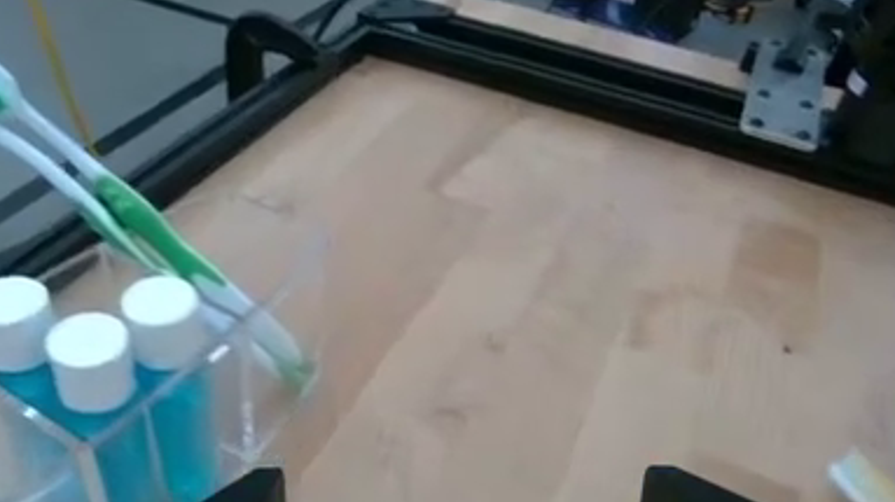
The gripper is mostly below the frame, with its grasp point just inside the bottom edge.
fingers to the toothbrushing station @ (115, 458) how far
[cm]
The gap between the jaw tips and the toothbrushing station @ (115, 458) is about 14.8 centimeters.

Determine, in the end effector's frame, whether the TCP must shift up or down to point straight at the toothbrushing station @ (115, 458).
To aim directly at the toothbrushing station @ (115, 458), the end effector must shift, in its own frame, down.

